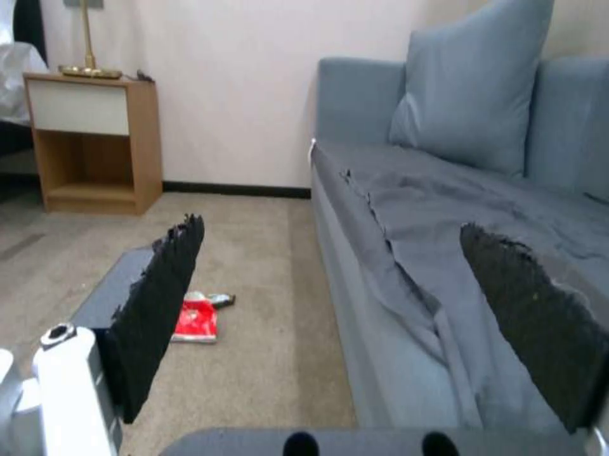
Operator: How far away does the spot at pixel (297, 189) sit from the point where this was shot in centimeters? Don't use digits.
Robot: One hundred seventy-seven centimetres
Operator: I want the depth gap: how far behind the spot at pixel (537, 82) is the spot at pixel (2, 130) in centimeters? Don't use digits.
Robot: Twenty-seven centimetres
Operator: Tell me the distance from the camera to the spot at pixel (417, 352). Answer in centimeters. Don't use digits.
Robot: Thirty-three centimetres
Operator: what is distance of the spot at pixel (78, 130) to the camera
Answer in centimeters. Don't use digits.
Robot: One hundred twenty-nine centimetres
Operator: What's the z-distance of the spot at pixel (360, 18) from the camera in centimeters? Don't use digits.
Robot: One hundred fifty-eight centimetres
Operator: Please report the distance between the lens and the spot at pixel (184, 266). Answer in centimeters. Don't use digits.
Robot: Eleven centimetres
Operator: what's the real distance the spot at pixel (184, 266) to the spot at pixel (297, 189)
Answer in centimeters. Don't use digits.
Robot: One hundred sixty-seven centimetres
